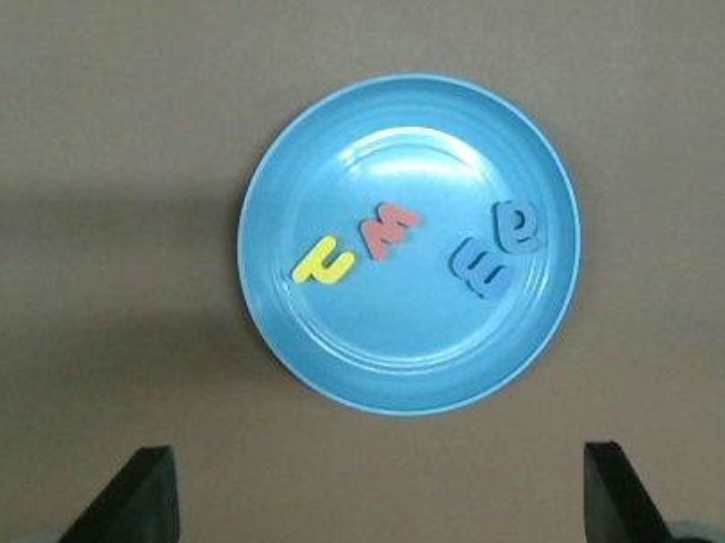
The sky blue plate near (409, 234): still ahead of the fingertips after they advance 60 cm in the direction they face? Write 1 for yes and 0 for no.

0

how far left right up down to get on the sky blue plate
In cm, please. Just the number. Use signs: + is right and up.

+0.3, +1.0

